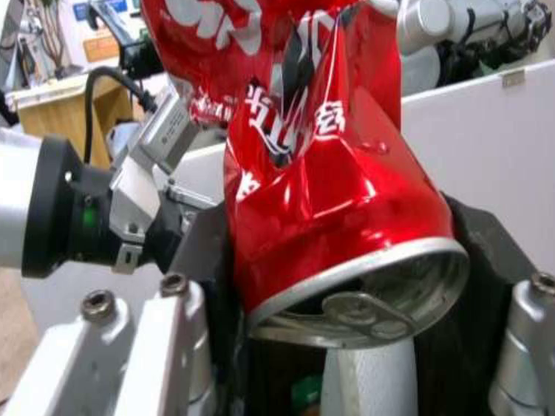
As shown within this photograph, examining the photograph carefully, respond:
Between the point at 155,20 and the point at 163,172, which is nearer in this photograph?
the point at 155,20

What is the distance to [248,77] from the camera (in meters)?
0.12

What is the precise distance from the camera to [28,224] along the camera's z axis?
242 mm

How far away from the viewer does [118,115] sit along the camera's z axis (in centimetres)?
220.3

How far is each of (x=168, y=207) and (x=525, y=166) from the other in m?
0.71

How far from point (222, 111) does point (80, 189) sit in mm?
170

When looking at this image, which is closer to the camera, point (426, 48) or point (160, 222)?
point (160, 222)

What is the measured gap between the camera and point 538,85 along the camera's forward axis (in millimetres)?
642

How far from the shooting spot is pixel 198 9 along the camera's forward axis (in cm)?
11.8

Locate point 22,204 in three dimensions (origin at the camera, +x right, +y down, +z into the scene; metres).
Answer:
(-0.162, -0.002, 0.242)

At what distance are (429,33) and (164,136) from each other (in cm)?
97.0

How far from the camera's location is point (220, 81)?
125 mm

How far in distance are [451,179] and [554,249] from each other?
30.3 centimetres

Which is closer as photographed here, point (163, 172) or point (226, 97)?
point (226, 97)

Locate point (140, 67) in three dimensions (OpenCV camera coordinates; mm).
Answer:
(-1033, -803, 2828)

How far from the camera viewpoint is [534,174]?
69.0cm

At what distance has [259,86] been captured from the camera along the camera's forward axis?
112mm
